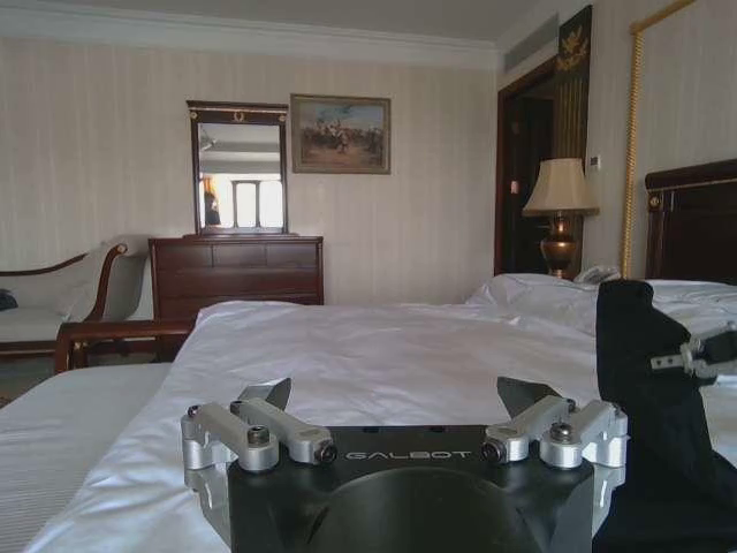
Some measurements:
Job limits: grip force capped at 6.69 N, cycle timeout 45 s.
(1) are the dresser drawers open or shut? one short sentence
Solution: The dresser drawers are shut.
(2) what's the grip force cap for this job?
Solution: 6.69 N
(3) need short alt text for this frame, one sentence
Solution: A robot gripper faces a bed with white bedding in a room with dark wood furniture.
(4) Work out how far the point at (646, 379) is from the camera's viewpoint.
Solution: Roughly 42 cm from the viewpoint.
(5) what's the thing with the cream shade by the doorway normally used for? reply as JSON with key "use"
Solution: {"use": "lighting the room"}
